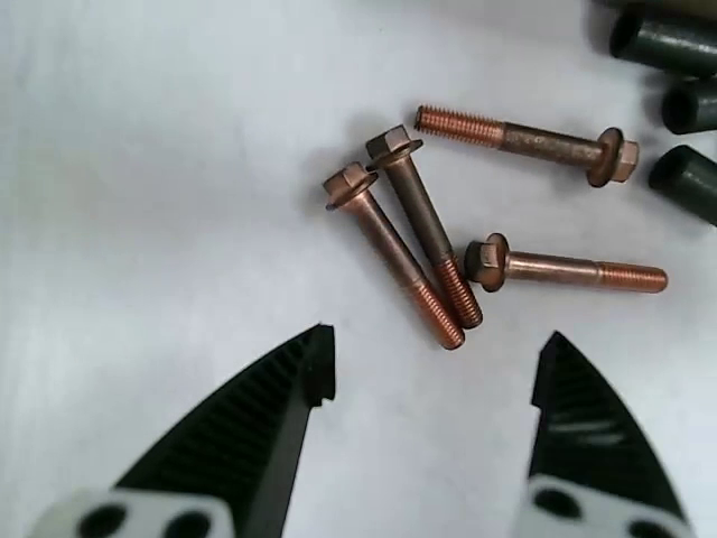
**i need the depth for pixel (82,170)
In inches, please. Return JSON.**
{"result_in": 6.8}

**Give me the range from the camera to pixel (436,50). In inches, please. Return JSON.**
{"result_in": 7.0}

**In terms of distance to the camera, which is greater: pixel (205,451) or pixel (497,249)? Return JSON.**
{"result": "pixel (497,249)"}

